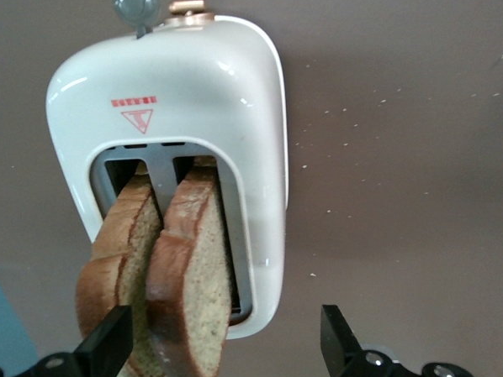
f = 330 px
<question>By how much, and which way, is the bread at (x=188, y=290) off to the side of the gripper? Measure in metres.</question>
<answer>left by 0.018</answer>
